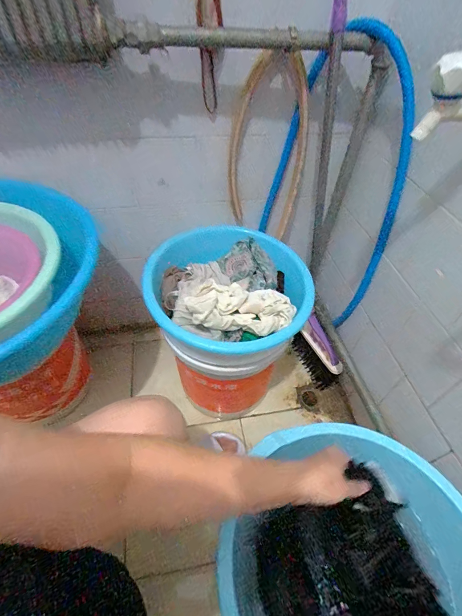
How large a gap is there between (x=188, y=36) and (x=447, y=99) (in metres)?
0.411

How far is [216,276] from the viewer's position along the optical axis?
628 mm

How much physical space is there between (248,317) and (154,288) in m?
0.208

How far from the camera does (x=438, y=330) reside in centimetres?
55.5

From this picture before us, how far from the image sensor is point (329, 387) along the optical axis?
934 mm

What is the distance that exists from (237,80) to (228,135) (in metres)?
0.104

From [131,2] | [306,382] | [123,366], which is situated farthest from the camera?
[123,366]

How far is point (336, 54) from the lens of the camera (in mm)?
546

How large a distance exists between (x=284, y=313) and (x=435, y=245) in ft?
0.936

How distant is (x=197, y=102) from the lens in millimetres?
610

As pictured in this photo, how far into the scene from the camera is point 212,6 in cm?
51.1

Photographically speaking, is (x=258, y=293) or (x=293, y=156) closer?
(x=258, y=293)

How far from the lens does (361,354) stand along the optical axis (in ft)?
2.618

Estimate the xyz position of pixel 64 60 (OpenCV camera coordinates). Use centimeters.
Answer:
(-25.3, -37.5, 47.6)

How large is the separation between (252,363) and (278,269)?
236mm

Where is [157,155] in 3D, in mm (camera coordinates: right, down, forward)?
(-160, -332, 681)

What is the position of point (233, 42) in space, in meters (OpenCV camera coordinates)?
(0.004, -0.436, 0.516)

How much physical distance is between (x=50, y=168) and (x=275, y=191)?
51.3cm

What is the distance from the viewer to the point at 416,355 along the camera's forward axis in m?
0.622

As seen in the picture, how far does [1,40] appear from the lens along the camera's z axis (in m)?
0.359

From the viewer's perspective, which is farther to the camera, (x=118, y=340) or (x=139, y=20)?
(x=118, y=340)

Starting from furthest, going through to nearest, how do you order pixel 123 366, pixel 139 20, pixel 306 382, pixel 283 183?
pixel 123 366 → pixel 306 382 → pixel 283 183 → pixel 139 20

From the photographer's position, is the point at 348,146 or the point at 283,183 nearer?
the point at 348,146
